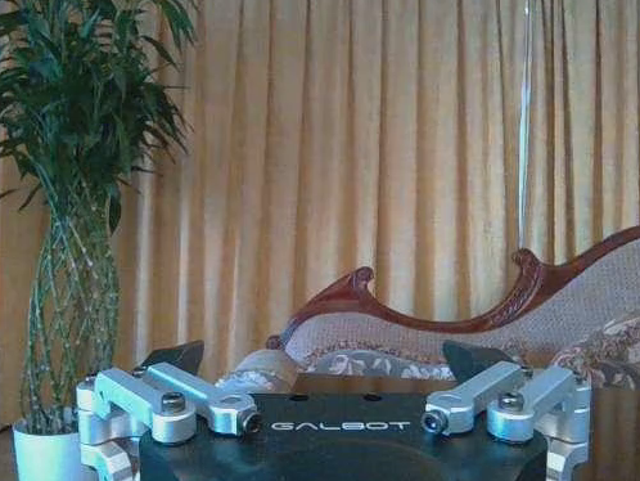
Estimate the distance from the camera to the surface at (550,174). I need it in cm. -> 226
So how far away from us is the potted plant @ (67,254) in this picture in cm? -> 170
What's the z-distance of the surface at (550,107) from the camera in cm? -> 226
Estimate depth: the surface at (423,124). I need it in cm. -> 229
